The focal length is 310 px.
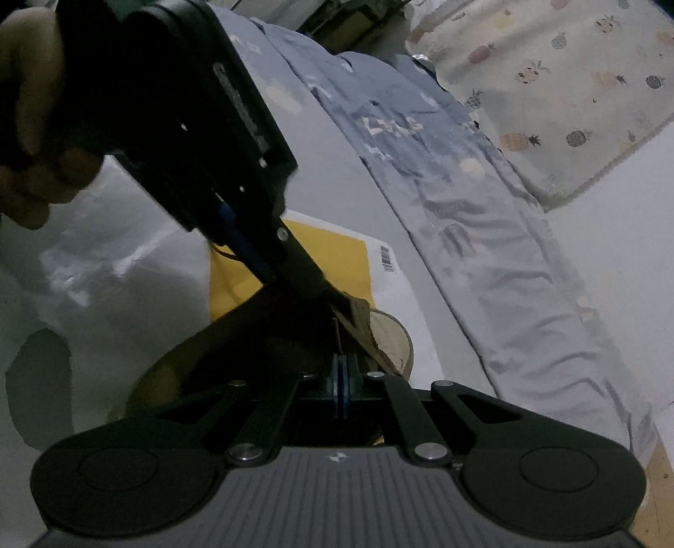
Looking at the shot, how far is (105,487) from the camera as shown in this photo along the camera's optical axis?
0.04 meters

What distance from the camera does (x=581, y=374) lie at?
2.002 ft

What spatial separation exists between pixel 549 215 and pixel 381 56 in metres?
1.10

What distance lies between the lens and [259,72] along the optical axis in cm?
48.5

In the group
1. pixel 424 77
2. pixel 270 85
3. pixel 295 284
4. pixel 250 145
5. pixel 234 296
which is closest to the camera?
pixel 250 145

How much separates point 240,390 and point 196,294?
0.13 meters

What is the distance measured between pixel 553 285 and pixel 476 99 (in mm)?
896

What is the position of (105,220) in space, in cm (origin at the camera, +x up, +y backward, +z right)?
(4.1, -15.7, -14.8)

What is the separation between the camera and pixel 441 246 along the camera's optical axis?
630 millimetres

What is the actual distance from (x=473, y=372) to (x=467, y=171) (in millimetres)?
565

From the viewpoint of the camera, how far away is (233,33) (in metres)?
0.52

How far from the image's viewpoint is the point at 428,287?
500 millimetres

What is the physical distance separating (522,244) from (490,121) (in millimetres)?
703

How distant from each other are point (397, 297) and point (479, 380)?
24.7cm

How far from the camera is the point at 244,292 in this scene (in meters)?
0.23

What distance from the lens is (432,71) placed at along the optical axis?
1153 mm

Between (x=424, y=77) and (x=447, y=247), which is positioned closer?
(x=447, y=247)

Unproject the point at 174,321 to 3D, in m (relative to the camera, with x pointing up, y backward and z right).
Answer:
(-0.022, -0.170, -0.098)

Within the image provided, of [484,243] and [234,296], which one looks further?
[484,243]

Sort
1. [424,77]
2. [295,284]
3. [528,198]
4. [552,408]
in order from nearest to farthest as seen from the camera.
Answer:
[295,284] → [552,408] → [528,198] → [424,77]

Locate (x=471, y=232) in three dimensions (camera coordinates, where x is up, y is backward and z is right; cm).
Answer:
(13.2, -72.3, 33.1)

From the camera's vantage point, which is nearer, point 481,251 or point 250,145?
point 250,145

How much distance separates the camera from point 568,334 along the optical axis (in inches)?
26.14
